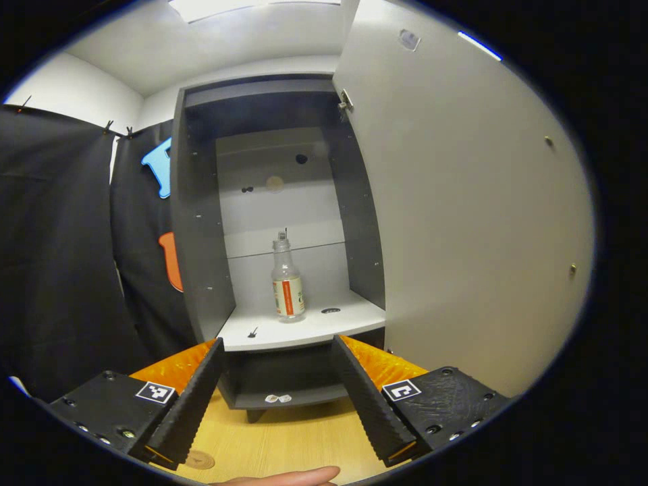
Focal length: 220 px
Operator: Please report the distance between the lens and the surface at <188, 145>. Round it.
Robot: Approx. 33 centimeters
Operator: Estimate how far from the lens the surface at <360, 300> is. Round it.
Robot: Approx. 54 centimeters
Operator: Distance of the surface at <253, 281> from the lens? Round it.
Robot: Approx. 60 centimeters
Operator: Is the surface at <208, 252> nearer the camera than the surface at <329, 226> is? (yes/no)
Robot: Yes
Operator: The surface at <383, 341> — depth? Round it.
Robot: Approx. 39 centimeters
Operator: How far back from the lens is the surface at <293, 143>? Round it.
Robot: Approx. 63 centimeters
